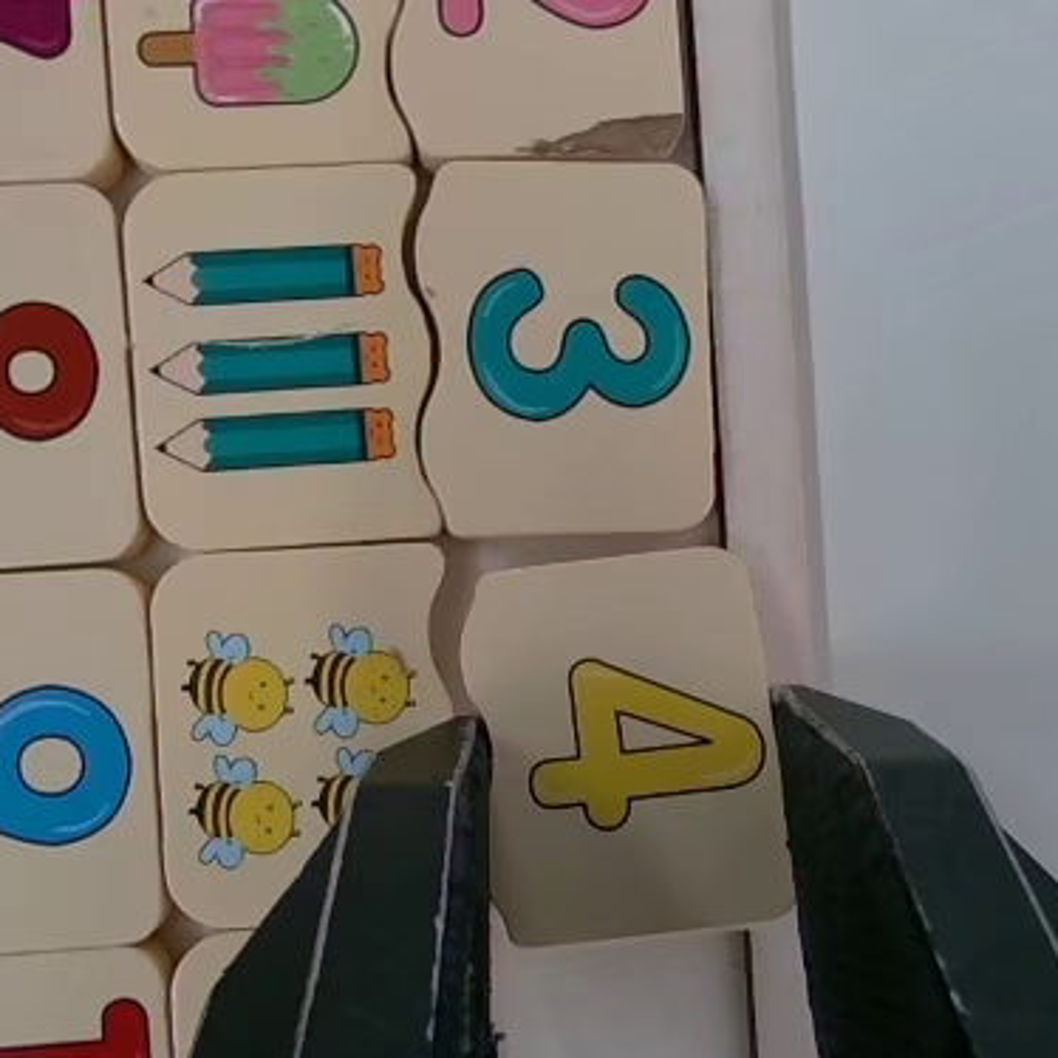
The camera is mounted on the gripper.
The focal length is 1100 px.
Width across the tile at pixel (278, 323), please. Somewhere near 2.8 cm.
